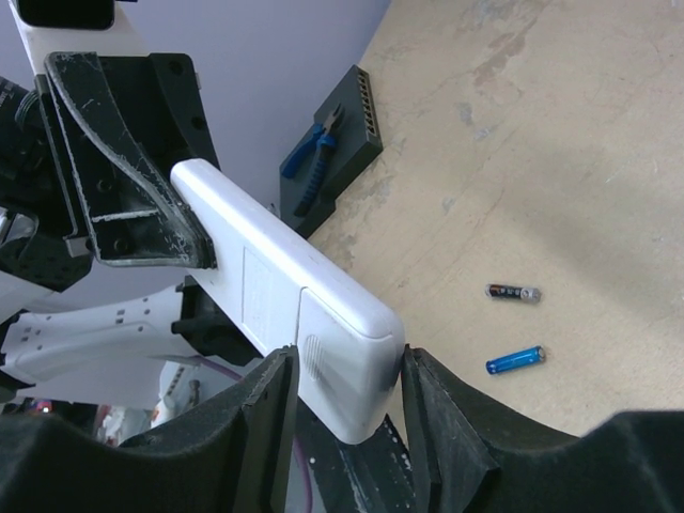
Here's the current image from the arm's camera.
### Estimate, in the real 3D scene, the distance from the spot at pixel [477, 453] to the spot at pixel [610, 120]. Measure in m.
0.329 meters

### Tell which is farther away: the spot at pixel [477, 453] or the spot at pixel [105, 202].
the spot at pixel [105, 202]

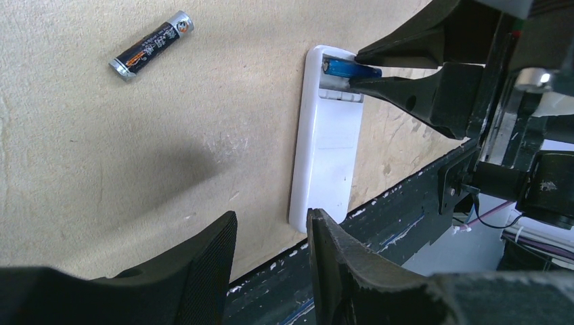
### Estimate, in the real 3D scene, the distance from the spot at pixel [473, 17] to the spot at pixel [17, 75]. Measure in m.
0.180 meters

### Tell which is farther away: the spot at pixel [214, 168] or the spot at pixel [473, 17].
the spot at pixel [214, 168]

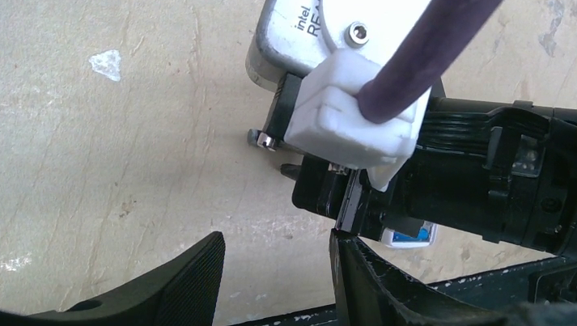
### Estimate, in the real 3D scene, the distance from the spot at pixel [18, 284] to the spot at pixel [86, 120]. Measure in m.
0.102 meters

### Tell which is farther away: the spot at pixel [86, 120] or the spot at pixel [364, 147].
the spot at pixel [86, 120]

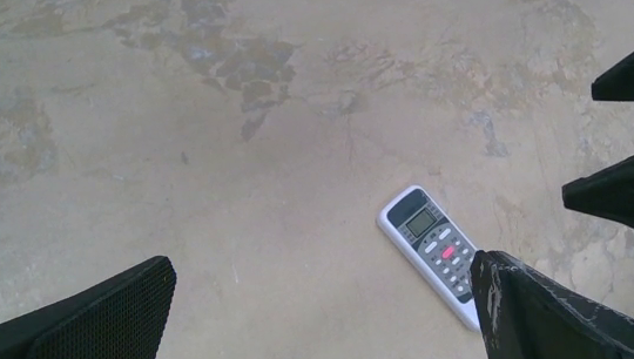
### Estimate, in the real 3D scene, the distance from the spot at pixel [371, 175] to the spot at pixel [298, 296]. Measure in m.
0.130 meters

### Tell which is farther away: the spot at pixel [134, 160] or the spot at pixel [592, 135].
the spot at pixel [592, 135]

